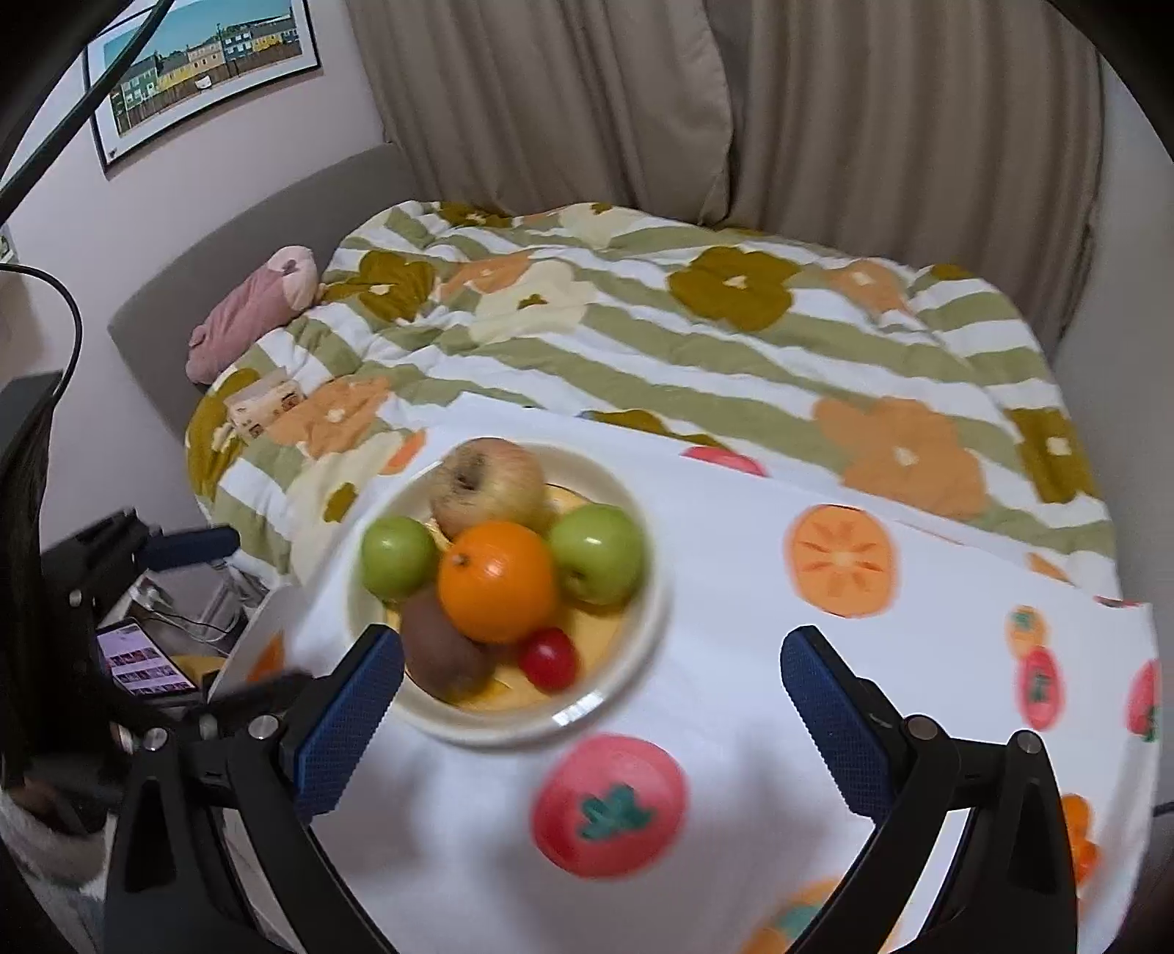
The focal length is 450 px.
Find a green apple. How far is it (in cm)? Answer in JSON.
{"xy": [596, 544], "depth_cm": 22.5}
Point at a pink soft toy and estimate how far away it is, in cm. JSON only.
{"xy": [283, 286], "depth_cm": 72.1}
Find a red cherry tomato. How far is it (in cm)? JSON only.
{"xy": [548, 657], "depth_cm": 21.4}
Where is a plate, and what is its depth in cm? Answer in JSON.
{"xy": [564, 468], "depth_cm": 29.7}
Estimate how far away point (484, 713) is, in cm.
21.8
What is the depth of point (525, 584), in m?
0.198
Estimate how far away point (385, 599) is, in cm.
24.6
